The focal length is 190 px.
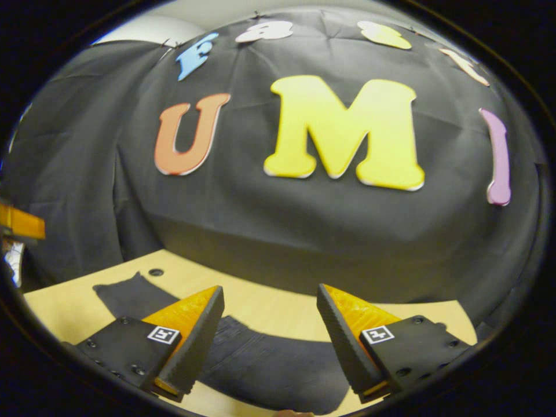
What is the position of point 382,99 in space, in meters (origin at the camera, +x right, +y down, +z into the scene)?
(0.234, -0.276, 0.290)

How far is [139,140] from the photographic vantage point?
41.8 centimetres

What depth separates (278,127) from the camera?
373 mm

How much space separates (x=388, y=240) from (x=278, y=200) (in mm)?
261

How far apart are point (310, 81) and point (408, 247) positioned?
0.484m

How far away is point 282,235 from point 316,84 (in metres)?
0.411

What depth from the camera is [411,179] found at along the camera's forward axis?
300 mm

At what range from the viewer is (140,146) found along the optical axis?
16.76 inches

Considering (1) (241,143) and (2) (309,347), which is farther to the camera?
(1) (241,143)

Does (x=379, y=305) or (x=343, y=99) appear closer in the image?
(x=343, y=99)

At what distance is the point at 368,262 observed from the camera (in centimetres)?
36.5

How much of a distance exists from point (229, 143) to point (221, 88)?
0.205m

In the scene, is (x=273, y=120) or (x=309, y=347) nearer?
(x=309, y=347)

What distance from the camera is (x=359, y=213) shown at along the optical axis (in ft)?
1.142

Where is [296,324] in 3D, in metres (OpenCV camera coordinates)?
(0.043, 0.291, 0.331)

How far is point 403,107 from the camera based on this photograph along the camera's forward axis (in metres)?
0.277

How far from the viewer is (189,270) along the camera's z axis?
51.2 cm

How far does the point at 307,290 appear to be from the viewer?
44.7cm

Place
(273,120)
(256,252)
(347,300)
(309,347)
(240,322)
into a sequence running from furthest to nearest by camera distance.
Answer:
(256,252) > (273,120) > (240,322) > (309,347) > (347,300)

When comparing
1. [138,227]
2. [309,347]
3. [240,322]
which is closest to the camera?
[309,347]

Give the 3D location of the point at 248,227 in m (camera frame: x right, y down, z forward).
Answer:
(-0.071, 0.052, 0.431)

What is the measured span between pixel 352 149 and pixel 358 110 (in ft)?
0.347

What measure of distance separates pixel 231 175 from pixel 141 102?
46.1 cm
